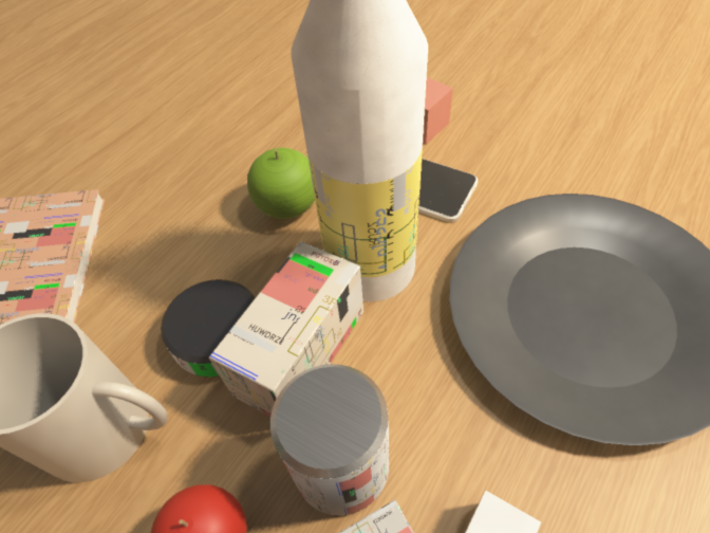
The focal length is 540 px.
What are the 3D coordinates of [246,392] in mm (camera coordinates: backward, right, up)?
(-427, -85, -100)

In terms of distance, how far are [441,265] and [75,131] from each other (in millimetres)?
485

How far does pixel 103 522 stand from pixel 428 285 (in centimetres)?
33.4

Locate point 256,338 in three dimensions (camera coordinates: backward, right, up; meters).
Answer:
(-0.410, -0.075, -0.055)

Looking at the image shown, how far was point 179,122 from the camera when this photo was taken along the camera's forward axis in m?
0.686

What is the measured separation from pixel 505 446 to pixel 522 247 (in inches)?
7.87

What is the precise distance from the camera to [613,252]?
52.4cm

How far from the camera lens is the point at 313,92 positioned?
34.0cm

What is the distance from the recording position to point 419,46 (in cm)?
33.6

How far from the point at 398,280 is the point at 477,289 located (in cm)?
7.3

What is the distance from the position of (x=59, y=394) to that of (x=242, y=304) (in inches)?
6.64

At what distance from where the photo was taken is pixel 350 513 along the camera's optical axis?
15.46 inches

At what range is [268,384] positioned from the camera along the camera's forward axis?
387 mm

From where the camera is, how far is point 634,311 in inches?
19.05

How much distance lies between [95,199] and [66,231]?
47 mm

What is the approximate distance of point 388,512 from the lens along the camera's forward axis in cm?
32.5

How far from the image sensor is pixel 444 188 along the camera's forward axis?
583mm

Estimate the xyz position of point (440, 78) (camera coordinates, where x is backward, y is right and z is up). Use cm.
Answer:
(-71.3, 11.2, 24.6)
